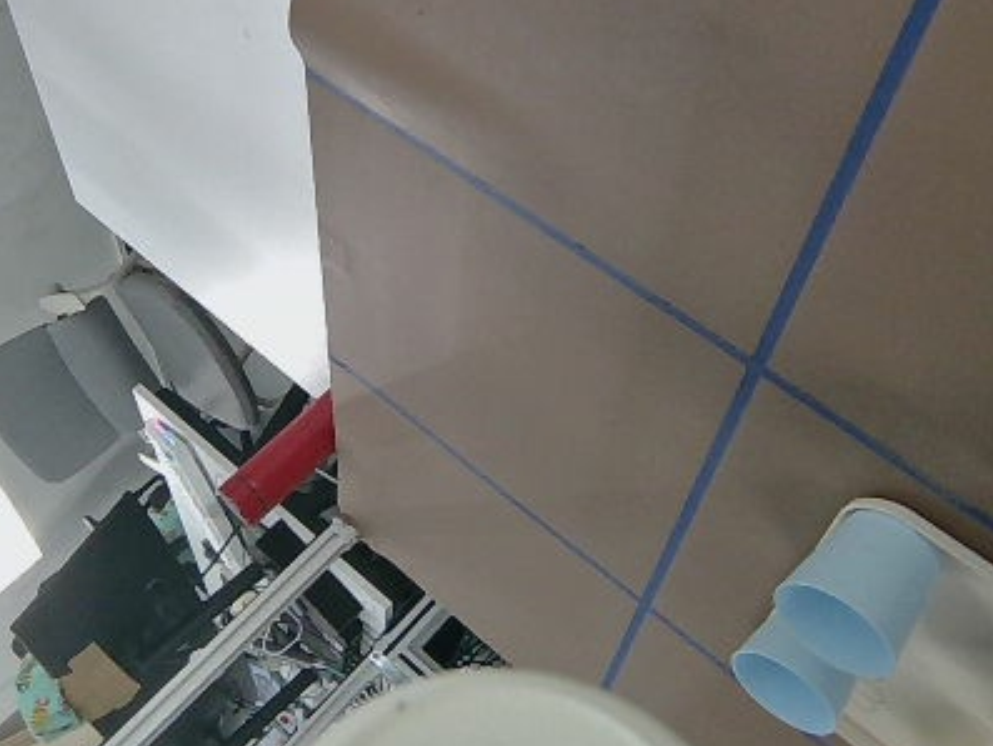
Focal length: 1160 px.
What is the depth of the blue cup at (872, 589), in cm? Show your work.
Physical span ≈ 9.8 cm
Edge pixels: (813, 652), (922, 538)
Span in pixels = √((922 − 813)² + (652 − 538)²) = 158 px
Depth = focal length × physical span ÷ span in pixels = 1160 × 9.8 ÷ 158 = 71.9 cm
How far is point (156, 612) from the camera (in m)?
2.279
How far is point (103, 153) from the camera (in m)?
1.601
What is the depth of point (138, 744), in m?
1.345
